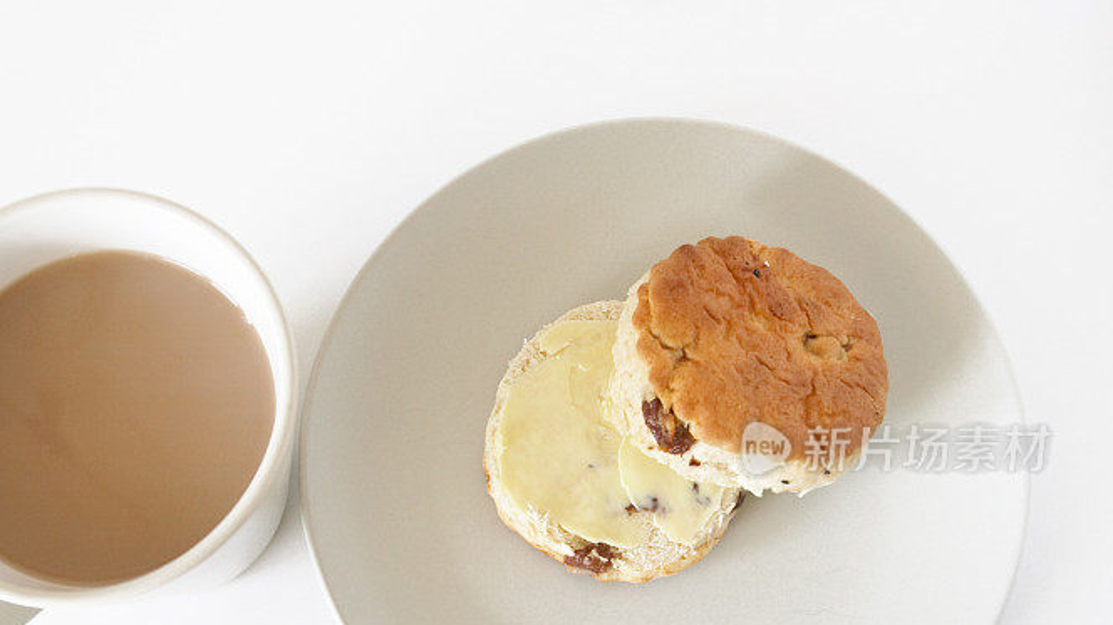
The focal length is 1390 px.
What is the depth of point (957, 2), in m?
0.417
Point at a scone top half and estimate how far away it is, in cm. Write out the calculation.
Pixel: (748, 367)
Opposite edges: (621, 317), (879, 424)
Span in pixels = √((879 − 621)² + (424 − 317)²) = 279 px
True span ≈ 6.8 cm
Depth = focal length × true span ÷ span in pixels = 1390 × 6.8 ÷ 279 = 33.9 cm
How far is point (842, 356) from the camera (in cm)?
34.3
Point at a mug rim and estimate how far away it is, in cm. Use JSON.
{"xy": [198, 548], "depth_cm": 30.2}
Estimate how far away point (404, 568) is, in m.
0.361
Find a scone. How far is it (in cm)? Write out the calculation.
Pixel: (589, 463)
Opposite edges: (518, 352), (659, 573)
Span in pixels = √((659 − 518)² + (573 − 352)²) = 262 px
True span ≈ 6.7 cm
Depth = focal length × true span ÷ span in pixels = 1390 × 6.7 ÷ 262 = 35.5 cm
